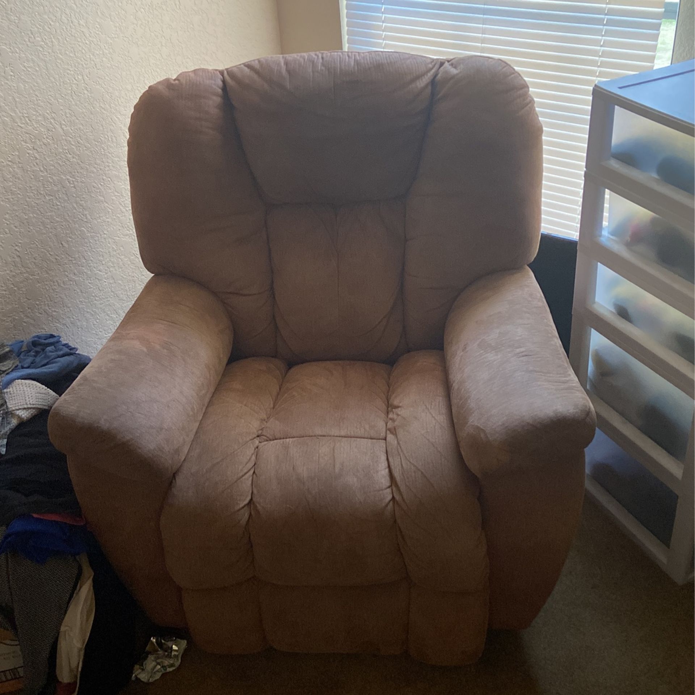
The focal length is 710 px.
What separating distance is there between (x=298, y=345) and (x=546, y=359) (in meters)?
0.67

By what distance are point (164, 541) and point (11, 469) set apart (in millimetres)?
339

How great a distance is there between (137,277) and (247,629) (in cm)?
112

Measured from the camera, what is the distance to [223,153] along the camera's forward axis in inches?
65.1

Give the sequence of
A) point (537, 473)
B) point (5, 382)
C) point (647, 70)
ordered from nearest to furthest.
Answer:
point (537, 473) → point (5, 382) → point (647, 70)

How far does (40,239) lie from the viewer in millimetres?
1763

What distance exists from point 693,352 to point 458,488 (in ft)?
1.86

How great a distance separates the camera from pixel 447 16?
2146 mm

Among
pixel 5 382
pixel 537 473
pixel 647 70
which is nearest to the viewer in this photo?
pixel 537 473

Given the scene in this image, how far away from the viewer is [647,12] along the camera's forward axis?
70.2 inches

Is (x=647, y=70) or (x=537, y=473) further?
(x=647, y=70)

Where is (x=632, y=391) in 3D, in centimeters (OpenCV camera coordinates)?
(66, 10, 165)

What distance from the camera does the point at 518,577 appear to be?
1.37 metres

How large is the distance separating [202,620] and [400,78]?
1.24 metres

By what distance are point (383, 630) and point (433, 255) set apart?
2.73 feet

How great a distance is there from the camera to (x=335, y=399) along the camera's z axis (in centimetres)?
157

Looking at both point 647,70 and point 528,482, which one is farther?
point 647,70

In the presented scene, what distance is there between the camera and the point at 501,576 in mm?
1376

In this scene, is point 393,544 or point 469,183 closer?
point 393,544

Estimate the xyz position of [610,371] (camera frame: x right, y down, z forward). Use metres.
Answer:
(0.63, 0.06, 1.71)

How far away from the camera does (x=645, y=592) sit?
1.62 m

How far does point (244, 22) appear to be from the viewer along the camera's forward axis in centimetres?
228

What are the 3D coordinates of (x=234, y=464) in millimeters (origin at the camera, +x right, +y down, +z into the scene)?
(-220, 227, 1380)
